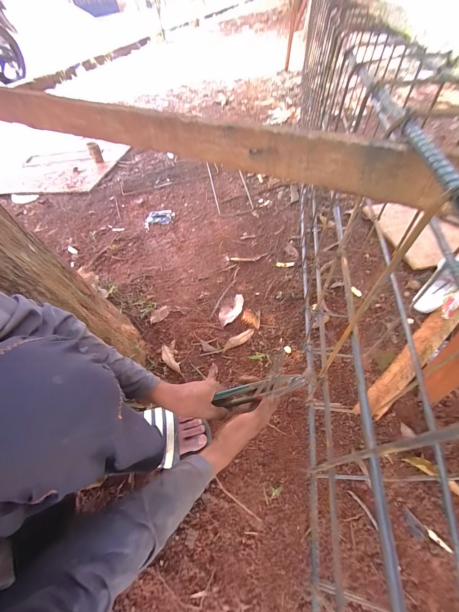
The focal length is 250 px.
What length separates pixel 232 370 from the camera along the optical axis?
25.13 inches

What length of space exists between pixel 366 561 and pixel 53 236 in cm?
145.2

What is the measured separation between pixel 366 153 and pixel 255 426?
0.389 meters

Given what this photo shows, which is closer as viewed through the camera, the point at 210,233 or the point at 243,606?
the point at 243,606

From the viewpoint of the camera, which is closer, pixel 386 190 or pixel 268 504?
pixel 386 190

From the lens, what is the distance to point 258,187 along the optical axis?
116.0cm

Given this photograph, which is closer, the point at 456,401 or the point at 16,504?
the point at 16,504

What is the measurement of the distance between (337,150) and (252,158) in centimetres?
8.1

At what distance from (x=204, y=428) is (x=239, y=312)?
1.095ft

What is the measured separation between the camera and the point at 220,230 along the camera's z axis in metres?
1.014

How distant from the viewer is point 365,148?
0.705 feet

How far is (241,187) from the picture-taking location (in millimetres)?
1161

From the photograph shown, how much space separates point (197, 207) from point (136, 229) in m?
0.287

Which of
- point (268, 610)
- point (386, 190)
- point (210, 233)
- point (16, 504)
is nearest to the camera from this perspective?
point (16, 504)

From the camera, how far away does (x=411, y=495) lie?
0.475m

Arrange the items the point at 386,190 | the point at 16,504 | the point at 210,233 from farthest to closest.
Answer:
the point at 210,233, the point at 386,190, the point at 16,504

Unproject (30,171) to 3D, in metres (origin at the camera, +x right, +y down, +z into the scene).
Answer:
(-1.343, -0.912, 1.728)

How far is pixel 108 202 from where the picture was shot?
122.6 centimetres

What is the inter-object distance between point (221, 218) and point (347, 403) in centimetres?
83.5

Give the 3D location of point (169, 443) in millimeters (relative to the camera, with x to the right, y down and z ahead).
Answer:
(-121, 281, 502)

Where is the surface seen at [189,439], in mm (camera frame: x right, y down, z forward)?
(-83, 285, 524)

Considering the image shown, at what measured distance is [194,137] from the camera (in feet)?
0.846

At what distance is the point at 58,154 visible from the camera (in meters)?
1.662
